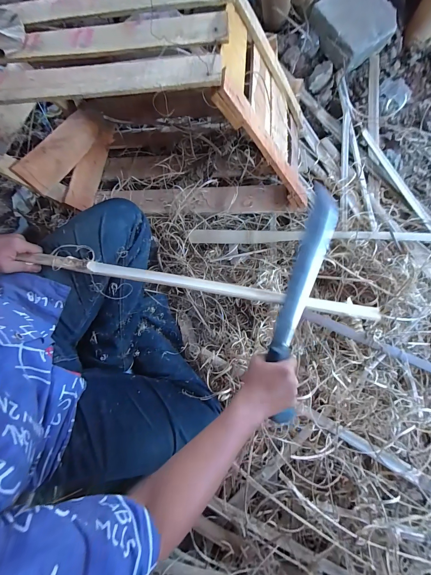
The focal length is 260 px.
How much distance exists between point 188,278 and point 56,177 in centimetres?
49.5

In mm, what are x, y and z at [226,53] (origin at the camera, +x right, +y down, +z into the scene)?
(19, -404, 444)

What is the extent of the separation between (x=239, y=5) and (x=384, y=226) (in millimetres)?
585

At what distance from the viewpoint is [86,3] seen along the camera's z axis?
1.665 ft

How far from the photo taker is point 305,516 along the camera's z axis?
51.4cm

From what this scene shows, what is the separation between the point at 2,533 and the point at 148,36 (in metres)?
0.690

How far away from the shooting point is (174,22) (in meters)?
0.464

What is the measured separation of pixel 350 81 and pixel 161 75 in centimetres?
74.1

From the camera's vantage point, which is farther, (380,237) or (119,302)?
(380,237)

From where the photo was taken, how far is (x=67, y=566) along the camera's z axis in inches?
8.31

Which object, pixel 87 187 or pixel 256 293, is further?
pixel 87 187

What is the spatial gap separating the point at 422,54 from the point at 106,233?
1.146m

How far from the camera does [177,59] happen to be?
41.8cm

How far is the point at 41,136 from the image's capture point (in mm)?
610

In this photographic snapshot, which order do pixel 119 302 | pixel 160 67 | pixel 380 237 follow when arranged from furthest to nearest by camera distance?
pixel 380 237 → pixel 119 302 → pixel 160 67

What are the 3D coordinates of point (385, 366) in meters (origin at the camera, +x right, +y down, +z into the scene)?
(0.398, 0.183, 0.601)

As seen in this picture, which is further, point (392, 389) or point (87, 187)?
point (87, 187)

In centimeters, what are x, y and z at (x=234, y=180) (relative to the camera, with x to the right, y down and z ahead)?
(5.3, -30.0, 71.9)

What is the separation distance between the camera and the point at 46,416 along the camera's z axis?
1.379 ft

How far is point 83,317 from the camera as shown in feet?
1.745

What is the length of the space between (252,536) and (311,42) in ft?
4.345

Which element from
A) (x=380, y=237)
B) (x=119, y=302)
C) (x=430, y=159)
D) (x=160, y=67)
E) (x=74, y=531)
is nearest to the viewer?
(x=74, y=531)

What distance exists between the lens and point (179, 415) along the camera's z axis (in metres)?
0.523
